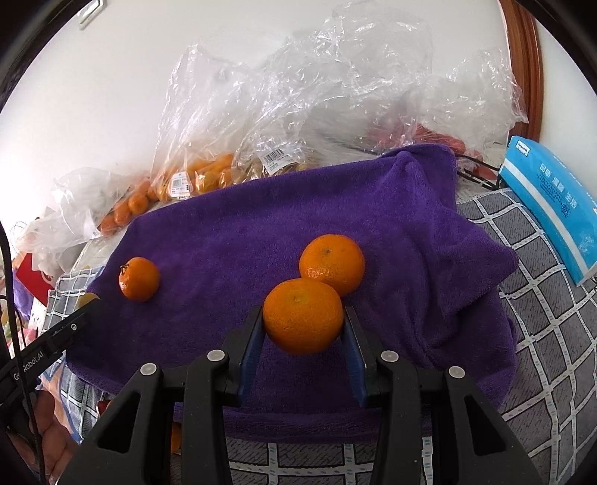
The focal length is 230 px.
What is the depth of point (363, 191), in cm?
20.4
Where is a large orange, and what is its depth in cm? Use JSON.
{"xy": [303, 313], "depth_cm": 9.9}
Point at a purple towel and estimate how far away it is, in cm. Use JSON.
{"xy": [220, 248], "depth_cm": 20.7}
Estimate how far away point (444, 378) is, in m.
0.061
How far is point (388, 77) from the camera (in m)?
0.153
